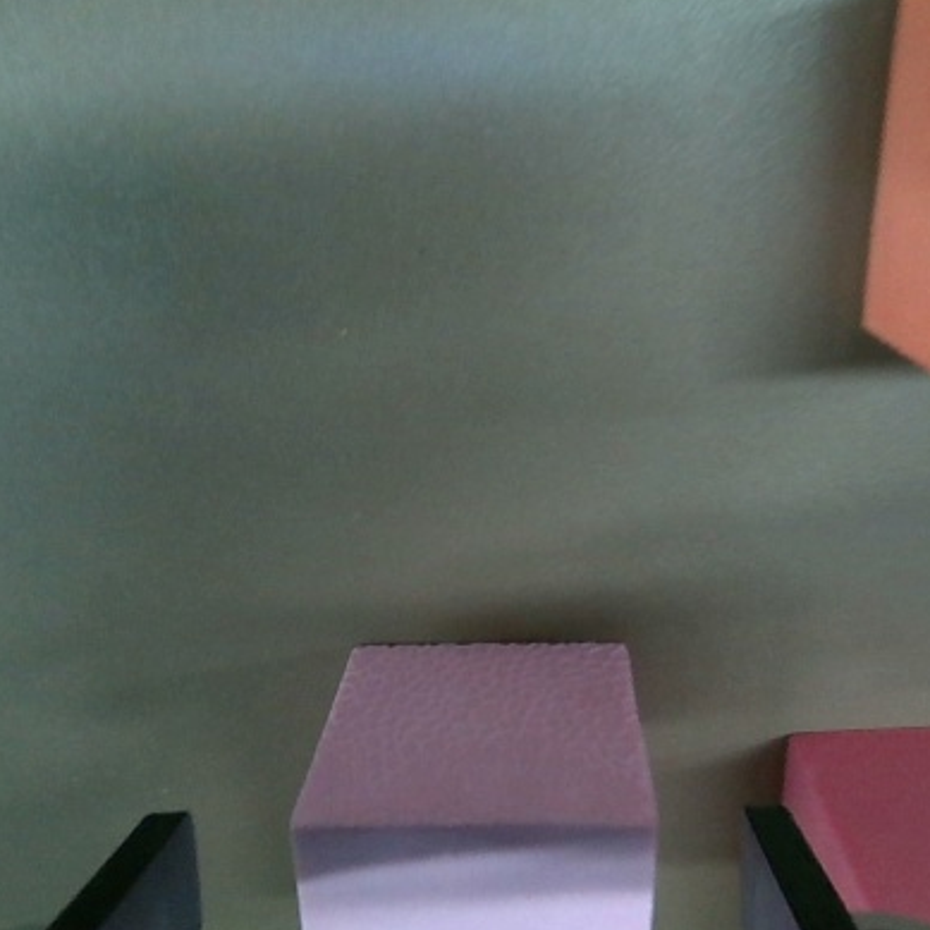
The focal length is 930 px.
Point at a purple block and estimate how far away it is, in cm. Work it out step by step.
Position in the image: (472, 842)
Edge pixels: (295, 849), (656, 849)
Size in pixels = 656 - 295 = 361 px
True size ≈ 5.6 cm
Distance from the camera = focal length * true size / size in pixels = 930 * 5.6 / 361 = 14.4 cm
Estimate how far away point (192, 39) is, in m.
0.158
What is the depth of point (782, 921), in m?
0.123
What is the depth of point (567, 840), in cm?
14.1
